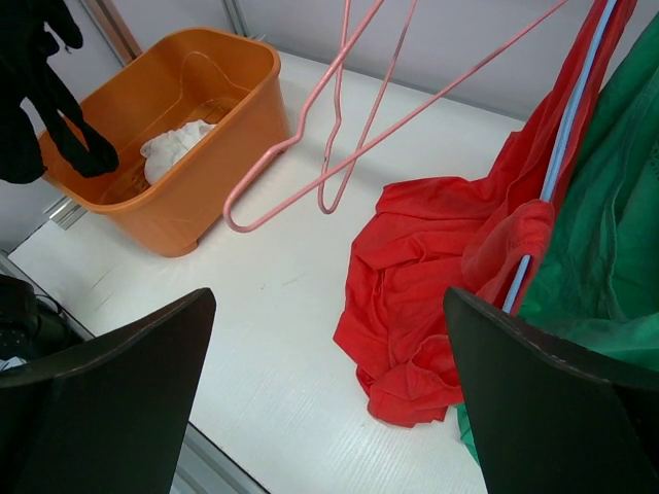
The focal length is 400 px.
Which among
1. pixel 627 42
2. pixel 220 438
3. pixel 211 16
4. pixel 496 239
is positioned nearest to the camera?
pixel 496 239

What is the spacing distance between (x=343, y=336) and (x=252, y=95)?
372mm

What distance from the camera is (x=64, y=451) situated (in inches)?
2.73

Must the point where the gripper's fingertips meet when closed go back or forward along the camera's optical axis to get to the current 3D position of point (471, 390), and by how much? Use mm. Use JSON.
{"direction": "back", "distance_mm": 25}

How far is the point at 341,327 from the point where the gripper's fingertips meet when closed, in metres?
0.41

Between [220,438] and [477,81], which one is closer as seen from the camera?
[220,438]

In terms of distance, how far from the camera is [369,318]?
0.55m

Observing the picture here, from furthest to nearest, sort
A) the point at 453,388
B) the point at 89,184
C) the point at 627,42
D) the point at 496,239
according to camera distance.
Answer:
the point at 89,184 > the point at 627,42 > the point at 453,388 > the point at 496,239

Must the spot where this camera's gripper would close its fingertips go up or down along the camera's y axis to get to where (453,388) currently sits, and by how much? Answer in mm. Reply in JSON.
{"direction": "down", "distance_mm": 125}

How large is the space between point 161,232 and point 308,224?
224mm

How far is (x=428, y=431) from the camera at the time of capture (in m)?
0.47

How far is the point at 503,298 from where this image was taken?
0.25 metres

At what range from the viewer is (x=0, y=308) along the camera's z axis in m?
0.48

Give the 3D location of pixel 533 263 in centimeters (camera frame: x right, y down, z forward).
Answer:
(10.8, 0.6, 21.2)

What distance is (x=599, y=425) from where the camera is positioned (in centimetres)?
6.4

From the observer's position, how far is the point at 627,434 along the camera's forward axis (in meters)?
0.06

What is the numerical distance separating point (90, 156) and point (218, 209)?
0.20 meters

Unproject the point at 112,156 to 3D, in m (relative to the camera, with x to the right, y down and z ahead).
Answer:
(-0.309, -0.135, 0.565)

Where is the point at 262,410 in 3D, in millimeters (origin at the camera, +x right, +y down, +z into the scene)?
(-88, 203, 516)

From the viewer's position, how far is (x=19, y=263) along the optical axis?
716 millimetres

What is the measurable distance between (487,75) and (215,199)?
1.701 feet

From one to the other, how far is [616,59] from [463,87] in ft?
0.80

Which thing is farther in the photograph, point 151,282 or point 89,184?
point 89,184

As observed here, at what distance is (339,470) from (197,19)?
0.95m

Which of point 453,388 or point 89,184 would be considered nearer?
point 453,388

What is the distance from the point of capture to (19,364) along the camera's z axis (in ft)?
1.80

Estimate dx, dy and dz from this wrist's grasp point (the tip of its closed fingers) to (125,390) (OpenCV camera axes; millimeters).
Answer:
(-44, 13, -61)
